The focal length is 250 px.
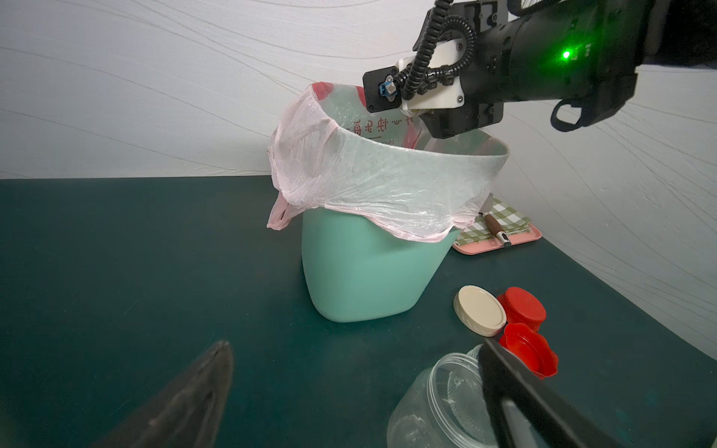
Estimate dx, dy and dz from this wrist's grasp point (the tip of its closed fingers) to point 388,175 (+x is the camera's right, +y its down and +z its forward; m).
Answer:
(0.029, -0.083, 0.118)

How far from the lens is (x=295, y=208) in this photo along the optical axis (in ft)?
0.848

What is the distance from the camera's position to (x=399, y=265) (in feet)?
0.972

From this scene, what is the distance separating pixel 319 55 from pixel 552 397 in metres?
0.598

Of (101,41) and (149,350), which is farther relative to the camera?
(101,41)

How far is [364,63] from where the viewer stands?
57.7 cm

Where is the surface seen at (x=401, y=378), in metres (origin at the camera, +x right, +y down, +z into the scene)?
(0.060, 0.193, 0.318)

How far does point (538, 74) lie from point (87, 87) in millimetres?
610

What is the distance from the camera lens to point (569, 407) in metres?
0.064

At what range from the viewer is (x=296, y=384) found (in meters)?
0.290

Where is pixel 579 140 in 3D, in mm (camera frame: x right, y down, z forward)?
(564, -176, 626)

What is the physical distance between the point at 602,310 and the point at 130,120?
962mm

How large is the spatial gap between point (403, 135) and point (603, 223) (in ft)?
1.949

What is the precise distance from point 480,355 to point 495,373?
11 mm

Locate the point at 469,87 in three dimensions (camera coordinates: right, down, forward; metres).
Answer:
(0.094, -0.098, 0.205)

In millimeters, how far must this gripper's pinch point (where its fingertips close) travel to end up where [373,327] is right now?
290

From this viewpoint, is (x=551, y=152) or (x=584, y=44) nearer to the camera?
(x=584, y=44)

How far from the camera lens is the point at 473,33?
0.612ft

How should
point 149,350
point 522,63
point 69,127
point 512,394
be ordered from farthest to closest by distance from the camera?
point 69,127
point 149,350
point 522,63
point 512,394

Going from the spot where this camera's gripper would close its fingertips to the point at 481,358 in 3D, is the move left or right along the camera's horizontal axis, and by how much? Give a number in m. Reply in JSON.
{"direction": "right", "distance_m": 0.048}

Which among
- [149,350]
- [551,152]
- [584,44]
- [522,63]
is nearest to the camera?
[584,44]

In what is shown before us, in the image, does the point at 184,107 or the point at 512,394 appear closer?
the point at 512,394

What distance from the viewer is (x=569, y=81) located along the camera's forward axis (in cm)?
14.8

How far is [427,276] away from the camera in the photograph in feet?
1.133

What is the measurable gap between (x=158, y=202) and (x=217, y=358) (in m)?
0.501

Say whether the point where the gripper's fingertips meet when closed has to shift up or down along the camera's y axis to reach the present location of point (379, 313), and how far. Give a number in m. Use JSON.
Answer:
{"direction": "down", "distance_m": 0.081}

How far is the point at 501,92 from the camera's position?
0.617 ft
